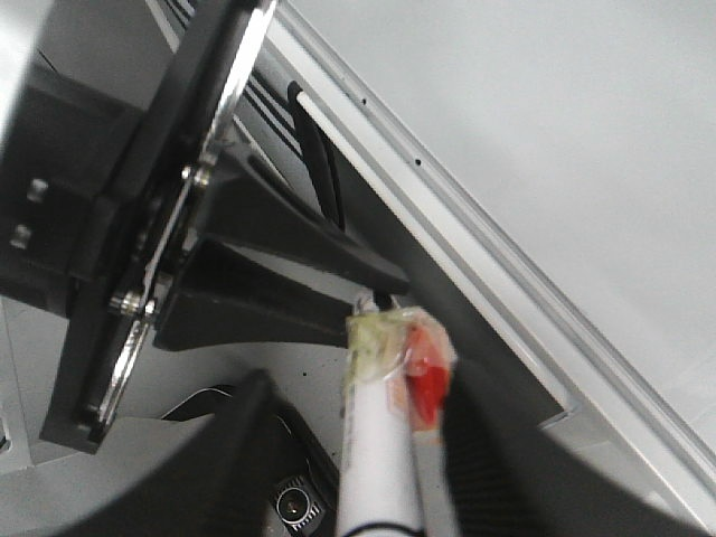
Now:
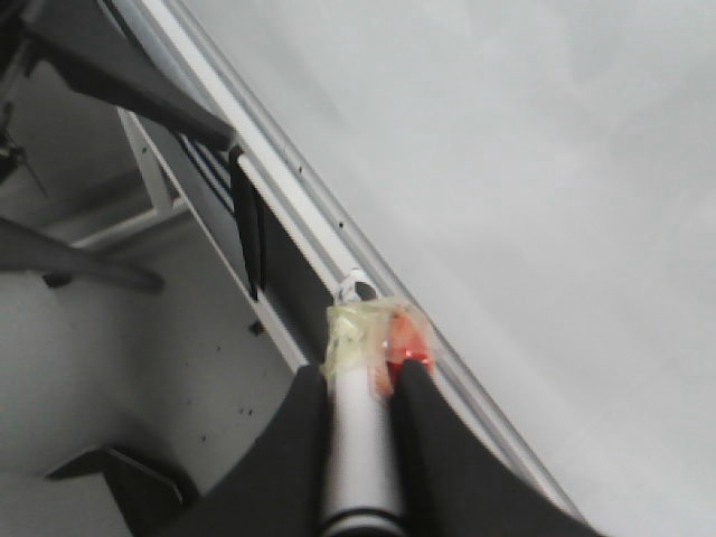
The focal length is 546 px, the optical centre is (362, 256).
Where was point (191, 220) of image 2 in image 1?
[265, 163]
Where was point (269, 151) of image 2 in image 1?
[328, 84]
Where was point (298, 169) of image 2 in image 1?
[361, 101]
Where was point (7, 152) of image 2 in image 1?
moved
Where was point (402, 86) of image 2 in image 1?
out of view
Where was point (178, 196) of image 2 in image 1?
[249, 141]
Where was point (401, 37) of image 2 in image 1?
out of view
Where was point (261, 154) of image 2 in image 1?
[320, 90]
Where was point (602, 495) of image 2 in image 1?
out of view
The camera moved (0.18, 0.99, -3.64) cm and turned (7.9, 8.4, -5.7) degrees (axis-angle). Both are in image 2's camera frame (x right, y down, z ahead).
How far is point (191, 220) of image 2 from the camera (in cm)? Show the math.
Same point in image 1: (265, 163)
Lens distortion: small
Corrected for the turn = (265, 163) rotated by (-7.9, -8.4, 5.7) degrees = (188, 224)
Disparity in y = 224 - 220 = 4 px, too small to triangulate
Estimated depth: about 130.7 cm
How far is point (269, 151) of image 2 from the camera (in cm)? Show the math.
Same point in image 1: (328, 84)
Lens distortion: small
Corrected for the turn = (328, 84) rotated by (-7.9, -8.4, 5.7) degrees = (262, 155)
Disparity in x = 262 - 269 = -7 px, too small to triangulate
Estimated depth: about 40.2 cm
